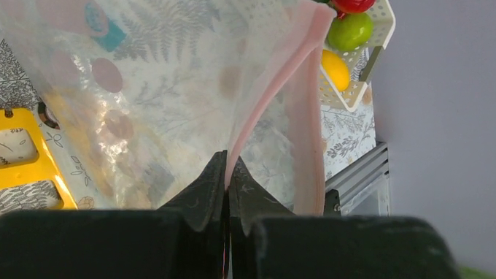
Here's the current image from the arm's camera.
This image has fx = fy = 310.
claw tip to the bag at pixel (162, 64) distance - 203 mm.
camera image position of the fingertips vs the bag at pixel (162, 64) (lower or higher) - Lower.
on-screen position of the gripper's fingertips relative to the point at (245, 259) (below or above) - Above.
